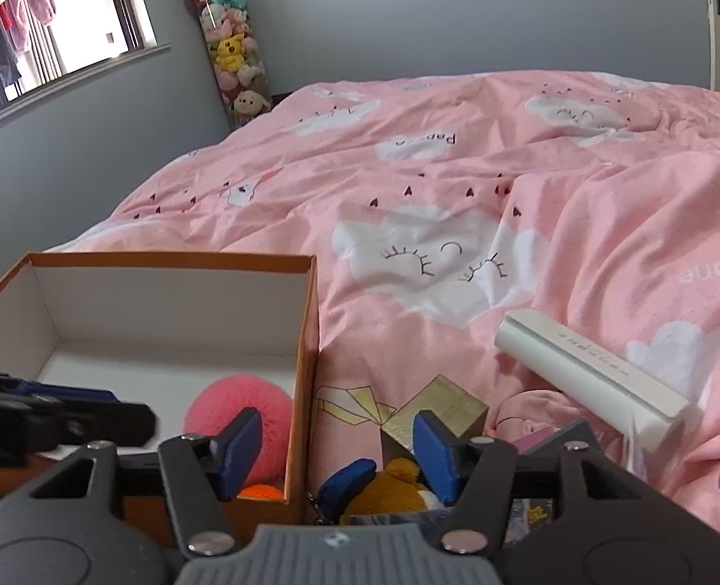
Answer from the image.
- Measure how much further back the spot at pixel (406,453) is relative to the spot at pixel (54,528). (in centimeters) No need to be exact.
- about 20 centimeters
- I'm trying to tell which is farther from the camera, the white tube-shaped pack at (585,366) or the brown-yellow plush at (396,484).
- the white tube-shaped pack
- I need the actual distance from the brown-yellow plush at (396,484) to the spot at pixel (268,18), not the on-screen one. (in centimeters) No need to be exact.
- about 244 centimeters
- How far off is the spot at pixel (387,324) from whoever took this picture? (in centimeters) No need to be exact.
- about 38 centimeters
